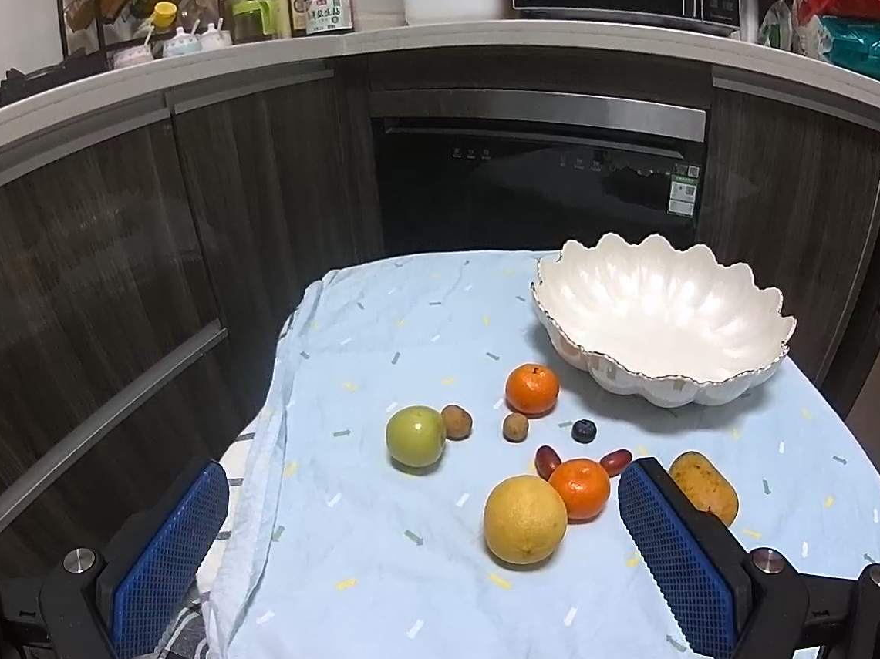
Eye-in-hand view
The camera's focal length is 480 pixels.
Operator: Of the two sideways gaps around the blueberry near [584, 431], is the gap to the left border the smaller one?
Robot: No
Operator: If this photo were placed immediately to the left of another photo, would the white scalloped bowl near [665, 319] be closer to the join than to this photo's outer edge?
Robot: Yes
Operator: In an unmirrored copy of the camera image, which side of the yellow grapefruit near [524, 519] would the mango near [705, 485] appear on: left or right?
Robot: Right
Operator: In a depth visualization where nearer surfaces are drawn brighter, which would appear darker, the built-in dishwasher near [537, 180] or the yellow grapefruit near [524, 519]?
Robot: The built-in dishwasher
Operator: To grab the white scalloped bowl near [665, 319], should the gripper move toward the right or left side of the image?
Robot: Right
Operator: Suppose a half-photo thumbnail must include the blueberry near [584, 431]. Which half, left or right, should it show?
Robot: Right
